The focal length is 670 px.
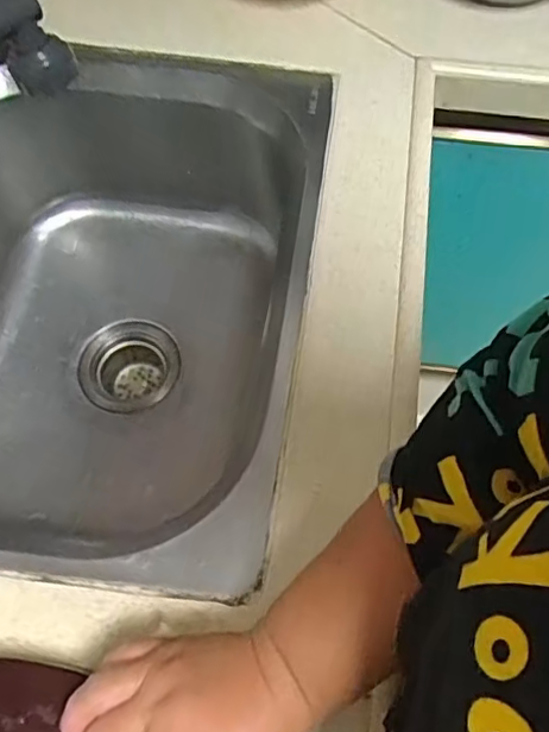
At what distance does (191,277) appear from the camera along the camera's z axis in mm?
808

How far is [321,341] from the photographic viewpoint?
1.707 ft

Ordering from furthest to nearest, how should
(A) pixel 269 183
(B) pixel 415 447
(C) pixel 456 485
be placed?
(A) pixel 269 183 → (B) pixel 415 447 → (C) pixel 456 485

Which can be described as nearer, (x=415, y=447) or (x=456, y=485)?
(x=456, y=485)

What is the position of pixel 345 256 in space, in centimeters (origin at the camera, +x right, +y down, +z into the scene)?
(6.0, -9.2, 55.6)

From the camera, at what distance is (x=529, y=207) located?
83.8 centimetres

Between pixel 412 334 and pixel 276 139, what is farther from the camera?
pixel 276 139

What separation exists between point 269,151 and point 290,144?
0.038 metres

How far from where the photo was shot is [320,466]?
0.485 metres

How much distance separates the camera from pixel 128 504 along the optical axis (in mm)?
687

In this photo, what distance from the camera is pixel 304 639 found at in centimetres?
34.2

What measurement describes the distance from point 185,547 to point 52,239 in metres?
0.500

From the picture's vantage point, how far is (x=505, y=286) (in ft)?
3.187

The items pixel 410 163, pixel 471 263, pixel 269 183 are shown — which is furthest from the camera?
pixel 471 263

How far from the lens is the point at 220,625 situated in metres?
0.442

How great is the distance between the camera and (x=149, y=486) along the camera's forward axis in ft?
2.273

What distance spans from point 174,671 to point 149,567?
128 millimetres

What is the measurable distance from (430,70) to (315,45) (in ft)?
0.525

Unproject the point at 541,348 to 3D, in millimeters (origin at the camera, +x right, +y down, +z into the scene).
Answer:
(125, -8, 304)

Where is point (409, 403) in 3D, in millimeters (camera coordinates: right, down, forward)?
(102, 28, 499)

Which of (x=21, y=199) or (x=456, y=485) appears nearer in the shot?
(x=456, y=485)

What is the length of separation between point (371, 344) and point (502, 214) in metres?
0.445

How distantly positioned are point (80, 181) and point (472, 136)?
1.507 ft
